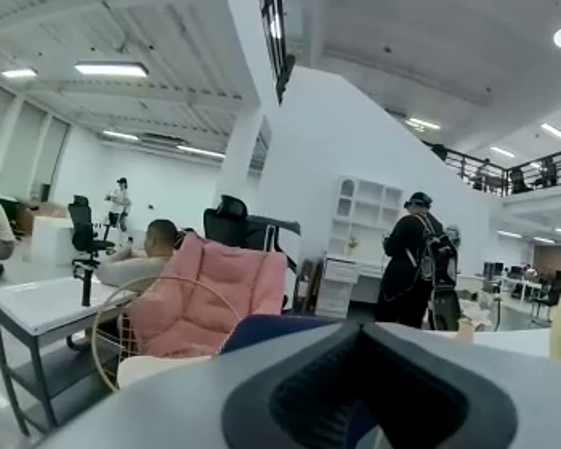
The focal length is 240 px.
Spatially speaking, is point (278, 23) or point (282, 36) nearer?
point (278, 23)

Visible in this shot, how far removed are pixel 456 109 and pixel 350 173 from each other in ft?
20.355

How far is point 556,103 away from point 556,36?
11.947 feet

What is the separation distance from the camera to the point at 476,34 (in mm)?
3205

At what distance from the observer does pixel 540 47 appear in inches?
94.72

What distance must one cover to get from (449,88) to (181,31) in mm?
7180

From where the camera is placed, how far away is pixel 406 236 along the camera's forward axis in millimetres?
1631

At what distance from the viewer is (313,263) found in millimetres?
2890

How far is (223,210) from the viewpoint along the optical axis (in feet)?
6.223

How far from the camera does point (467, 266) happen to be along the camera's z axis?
3185 millimetres

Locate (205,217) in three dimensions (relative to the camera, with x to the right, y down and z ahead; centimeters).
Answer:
(-52.7, -4.7, 176.2)

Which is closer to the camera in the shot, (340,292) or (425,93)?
(340,292)

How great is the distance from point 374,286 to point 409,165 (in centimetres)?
197.7

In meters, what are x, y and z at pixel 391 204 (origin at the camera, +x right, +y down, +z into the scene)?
(1.591, -0.284, 3.207)

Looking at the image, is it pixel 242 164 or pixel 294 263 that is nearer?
pixel 294 263

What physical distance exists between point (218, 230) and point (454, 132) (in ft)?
31.025

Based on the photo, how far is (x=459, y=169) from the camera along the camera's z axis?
5050 mm

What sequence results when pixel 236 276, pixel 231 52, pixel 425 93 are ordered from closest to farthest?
pixel 236 276 → pixel 231 52 → pixel 425 93

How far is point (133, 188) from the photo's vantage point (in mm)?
5849

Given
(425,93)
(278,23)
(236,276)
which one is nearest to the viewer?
(236,276)

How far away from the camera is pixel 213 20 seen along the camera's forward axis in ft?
4.860

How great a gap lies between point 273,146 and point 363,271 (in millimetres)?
2226

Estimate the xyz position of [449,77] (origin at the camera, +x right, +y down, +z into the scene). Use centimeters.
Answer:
(449.5, -420.9, 488.3)
